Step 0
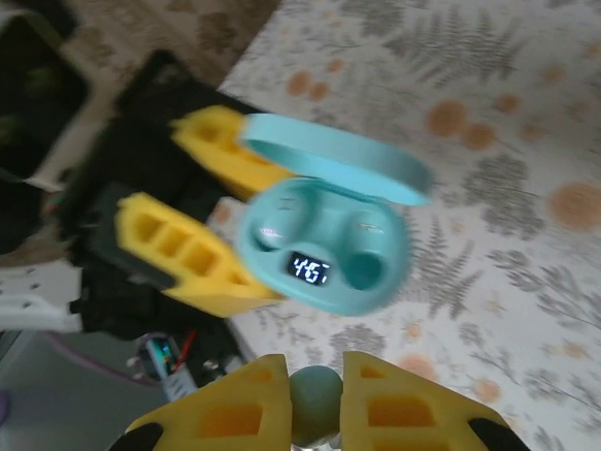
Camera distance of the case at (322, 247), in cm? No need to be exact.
13

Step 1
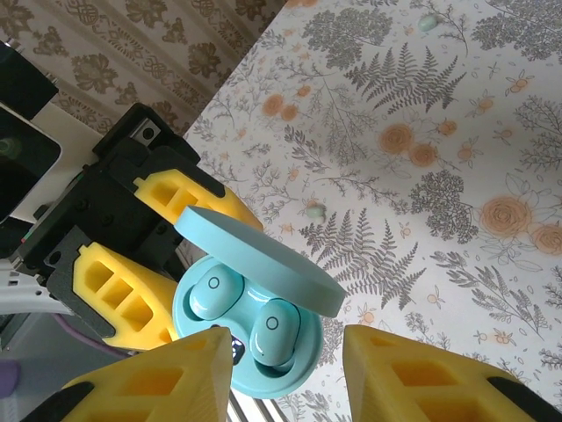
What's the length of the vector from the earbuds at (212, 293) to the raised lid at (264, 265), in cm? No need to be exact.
4

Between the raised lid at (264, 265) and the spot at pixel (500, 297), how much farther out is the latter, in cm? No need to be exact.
22

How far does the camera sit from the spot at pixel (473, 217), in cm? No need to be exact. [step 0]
36

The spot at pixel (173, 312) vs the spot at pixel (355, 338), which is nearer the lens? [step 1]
spot at pixel (355, 338)

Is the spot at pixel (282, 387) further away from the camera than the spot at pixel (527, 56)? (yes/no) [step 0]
no

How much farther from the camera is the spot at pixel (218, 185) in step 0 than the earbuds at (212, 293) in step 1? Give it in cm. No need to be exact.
7

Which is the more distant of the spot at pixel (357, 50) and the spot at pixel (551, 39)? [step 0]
spot at pixel (357, 50)

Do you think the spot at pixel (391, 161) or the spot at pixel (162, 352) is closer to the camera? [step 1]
spot at pixel (162, 352)

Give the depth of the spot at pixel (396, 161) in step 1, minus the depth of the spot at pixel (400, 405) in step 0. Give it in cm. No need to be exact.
33

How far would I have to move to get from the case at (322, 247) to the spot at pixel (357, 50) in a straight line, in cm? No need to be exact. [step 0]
43

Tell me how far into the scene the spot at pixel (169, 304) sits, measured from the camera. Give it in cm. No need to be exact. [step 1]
13

